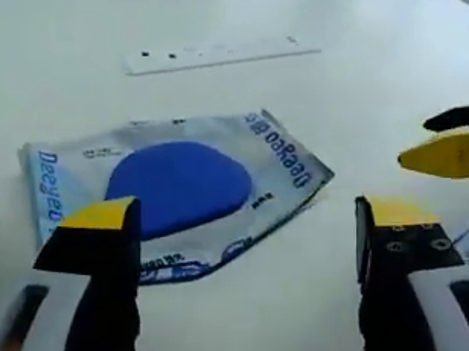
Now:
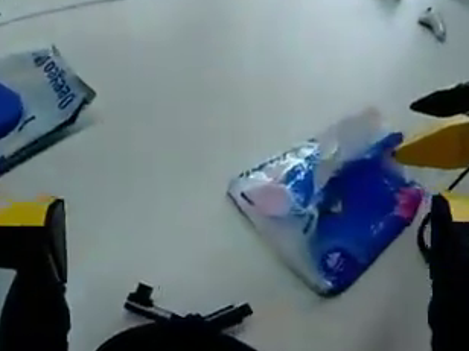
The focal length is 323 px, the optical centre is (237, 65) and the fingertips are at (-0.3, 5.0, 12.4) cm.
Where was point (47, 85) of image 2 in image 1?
[275, 159]
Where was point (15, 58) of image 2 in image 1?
[226, 121]
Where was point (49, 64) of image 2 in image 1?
[271, 134]
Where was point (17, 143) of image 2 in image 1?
[259, 224]
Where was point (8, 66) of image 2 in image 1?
[219, 130]
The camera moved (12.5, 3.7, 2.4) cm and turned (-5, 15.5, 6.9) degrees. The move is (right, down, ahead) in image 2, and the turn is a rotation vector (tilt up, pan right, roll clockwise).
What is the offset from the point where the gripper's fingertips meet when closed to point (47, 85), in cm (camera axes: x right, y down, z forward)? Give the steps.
Same point in image 1: (275, 159)
Lens distortion: too large to triangulate
Depth by eye ≈ 23.4 cm
Right of the camera ≈ -15.7 cm
Down from the camera ≈ 1.7 cm
From the fingertips = (right, down, depth) - fingertips = (-15.7, 1.7, 23.4) - (-0.3, 5.0, 12.4) = (-15.4, -3.3, 11.0) cm
Would closing now pinch that exact spot? no
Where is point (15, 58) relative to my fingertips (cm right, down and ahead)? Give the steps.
Same point in image 1: (226, 121)
Lens distortion: too large to triangulate
Depth by eye ≈ 25.0 cm
Right of the camera ≈ -20.7 cm
Down from the camera ≈ -0.7 cm
From the fingertips = (right, down, depth) - fingertips = (-20.7, -0.7, 25.0) - (-0.3, 5.0, 12.4) = (-20.4, -5.7, 12.6) cm
Would closing now pinch that exact spot? no
